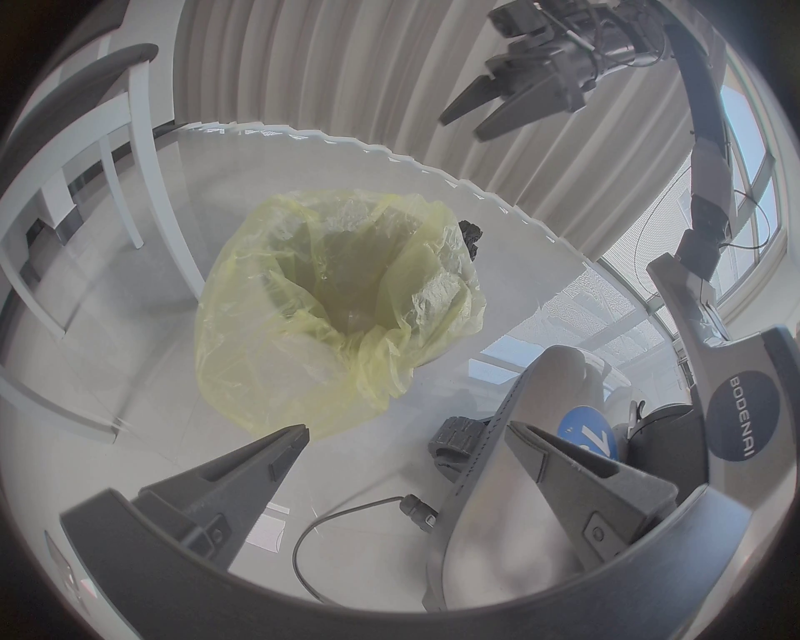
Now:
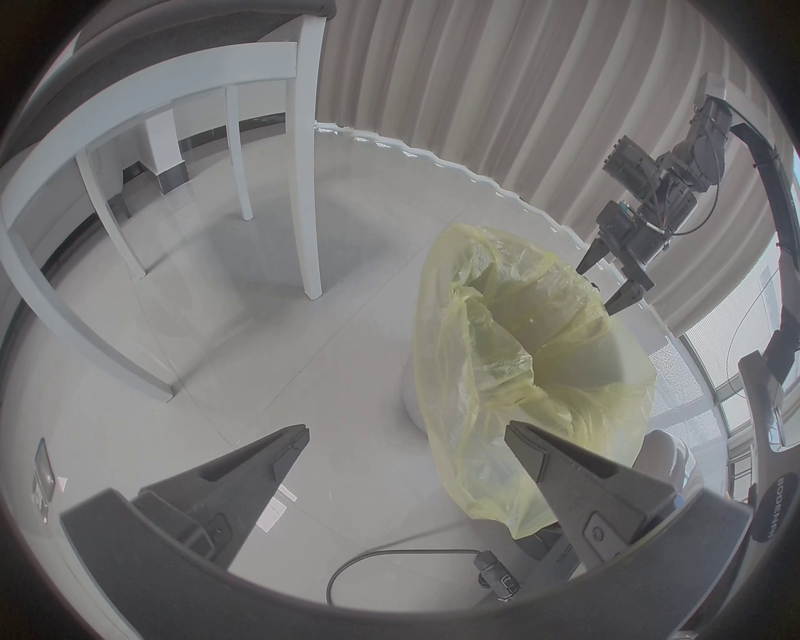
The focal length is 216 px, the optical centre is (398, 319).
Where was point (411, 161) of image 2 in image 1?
[299, 143]
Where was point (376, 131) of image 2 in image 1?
[260, 121]
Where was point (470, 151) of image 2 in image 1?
[358, 122]
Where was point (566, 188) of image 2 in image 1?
[459, 143]
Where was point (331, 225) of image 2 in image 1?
[217, 230]
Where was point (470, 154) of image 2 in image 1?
[358, 125]
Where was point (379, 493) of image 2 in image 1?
[306, 467]
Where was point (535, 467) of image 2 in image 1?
on the gripper
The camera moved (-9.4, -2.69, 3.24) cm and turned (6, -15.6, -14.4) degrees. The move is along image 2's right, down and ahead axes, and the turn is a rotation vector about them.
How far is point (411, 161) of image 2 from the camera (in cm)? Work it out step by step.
Same point in image 1: (299, 143)
Lens distortion: too large to triangulate
Estimated depth ~ 101.6 cm
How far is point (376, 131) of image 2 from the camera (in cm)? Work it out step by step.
Same point in image 1: (260, 121)
Lens distortion: too large to triangulate
Estimated depth ~ 118.4 cm
